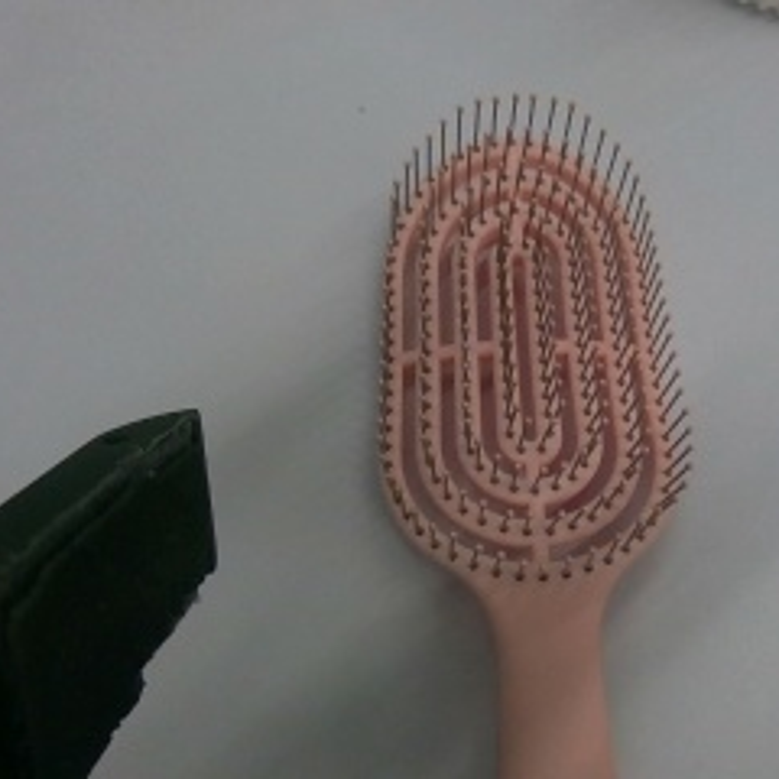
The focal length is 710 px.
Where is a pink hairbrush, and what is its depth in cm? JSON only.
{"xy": [533, 446], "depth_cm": 16.2}
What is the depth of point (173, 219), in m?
0.206
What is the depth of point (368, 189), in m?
0.211
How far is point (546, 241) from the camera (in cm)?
18.9
